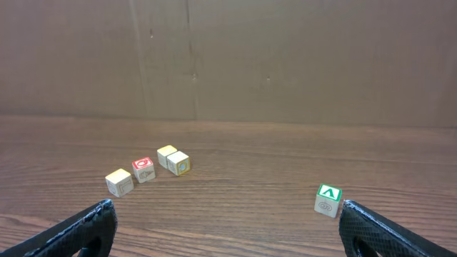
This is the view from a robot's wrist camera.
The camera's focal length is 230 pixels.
does the gripper need to shift left to line up with the picture cube at 178,160
(Y/N)
Answer: Y
How far ahead of your fingertips is the block at 329,193, counting only the way the gripper faces, in inches? Number only.
Answer: 7.4
Estimate the distance from the fingertips to the red-faced cube at 143,165. (in inches) Number only.
Answer: 13.6
How far does the hand need to go straight ahead to be even with the picture cube at 178,160, in inches? Number only.
Answer: 11.2
gripper has to go right for the block at 329,193? (Y/N)
Answer: Y
